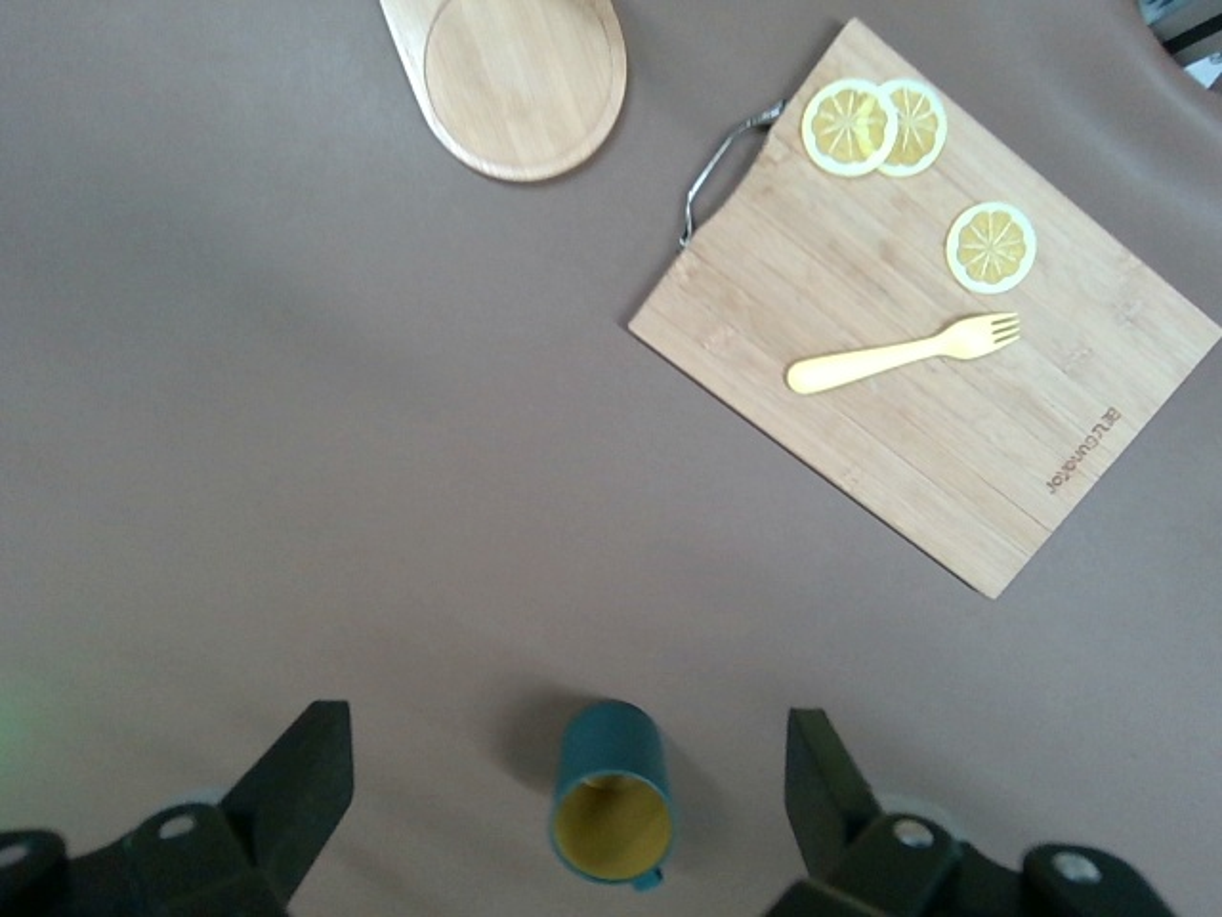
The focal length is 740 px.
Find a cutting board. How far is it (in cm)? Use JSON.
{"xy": [974, 457], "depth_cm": 51.3}
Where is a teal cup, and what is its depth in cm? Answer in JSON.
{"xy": [613, 812], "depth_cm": 52.6}
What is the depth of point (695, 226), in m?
0.493
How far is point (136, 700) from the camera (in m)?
0.551
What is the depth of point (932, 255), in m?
0.487
